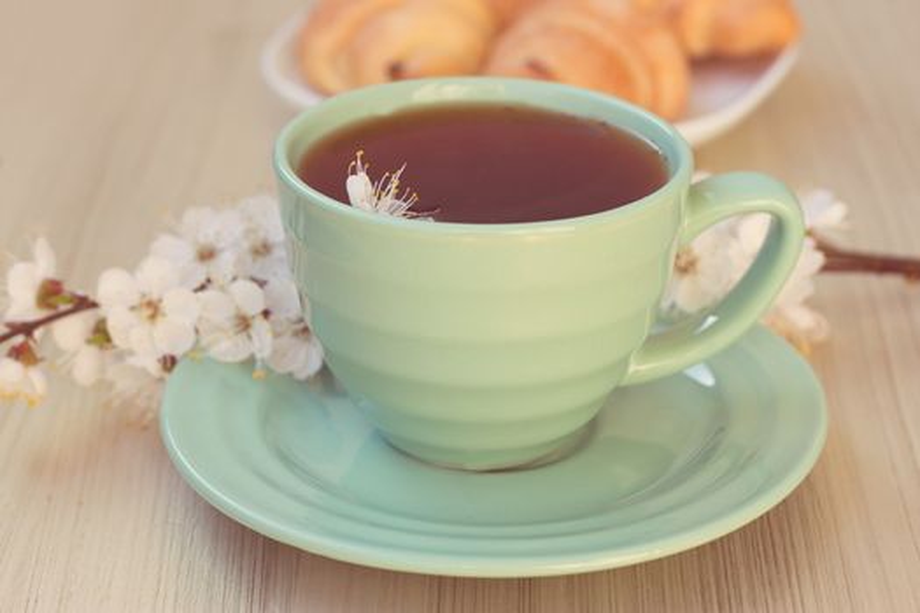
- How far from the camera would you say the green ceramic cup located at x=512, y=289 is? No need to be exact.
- It's 44 centimetres away.
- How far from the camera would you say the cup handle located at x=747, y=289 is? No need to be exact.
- It's 49 centimetres away.
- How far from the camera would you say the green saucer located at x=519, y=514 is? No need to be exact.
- It's 46 centimetres away.
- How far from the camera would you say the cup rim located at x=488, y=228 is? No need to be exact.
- It's 43 centimetres away.
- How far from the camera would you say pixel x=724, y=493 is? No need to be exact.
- It's 45 centimetres away.
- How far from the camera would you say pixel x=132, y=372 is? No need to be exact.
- It's 52 centimetres away.
